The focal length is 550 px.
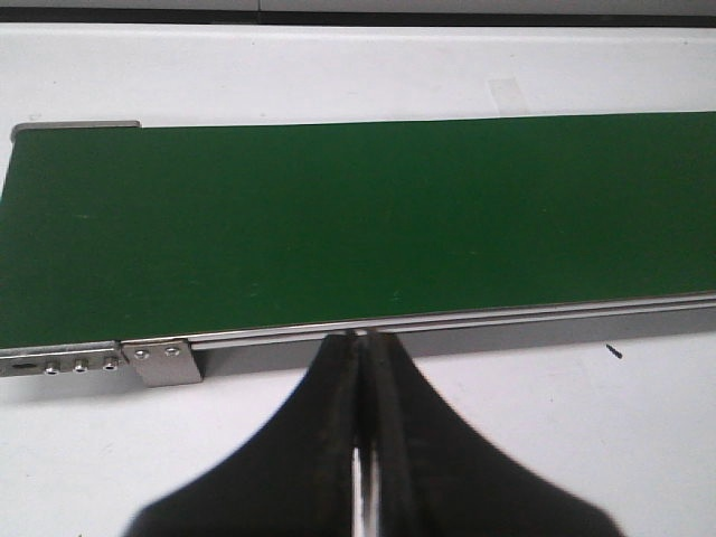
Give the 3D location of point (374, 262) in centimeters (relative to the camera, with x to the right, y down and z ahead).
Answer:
(0.9, 1.1, 32.8)

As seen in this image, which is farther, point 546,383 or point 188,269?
point 546,383

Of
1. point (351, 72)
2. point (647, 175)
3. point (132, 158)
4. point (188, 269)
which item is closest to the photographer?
point (188, 269)

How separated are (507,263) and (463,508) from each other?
286 millimetres

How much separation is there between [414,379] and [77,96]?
0.462 m

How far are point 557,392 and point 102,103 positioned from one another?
1.370ft

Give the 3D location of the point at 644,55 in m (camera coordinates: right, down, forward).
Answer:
(0.292, -0.192, 0.564)

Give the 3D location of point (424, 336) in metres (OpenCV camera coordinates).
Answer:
(0.046, 0.064, 0.382)

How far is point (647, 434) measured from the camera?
360 mm

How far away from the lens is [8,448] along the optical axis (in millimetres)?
319

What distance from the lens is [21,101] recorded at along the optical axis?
0.452 metres

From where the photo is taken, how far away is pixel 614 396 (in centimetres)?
37.2

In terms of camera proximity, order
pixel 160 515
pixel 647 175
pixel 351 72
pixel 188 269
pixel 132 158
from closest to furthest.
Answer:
pixel 160 515, pixel 188 269, pixel 132 158, pixel 647 175, pixel 351 72

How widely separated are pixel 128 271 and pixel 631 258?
0.302 m

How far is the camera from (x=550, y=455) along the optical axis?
0.348 meters

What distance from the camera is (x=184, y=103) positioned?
469mm

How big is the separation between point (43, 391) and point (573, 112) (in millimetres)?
476

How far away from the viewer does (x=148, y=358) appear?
0.303 meters

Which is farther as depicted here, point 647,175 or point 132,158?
point 647,175

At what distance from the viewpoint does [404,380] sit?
9.6 centimetres

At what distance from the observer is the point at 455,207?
35.5 centimetres

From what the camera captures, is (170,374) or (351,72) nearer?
(170,374)

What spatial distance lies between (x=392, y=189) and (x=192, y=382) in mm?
176
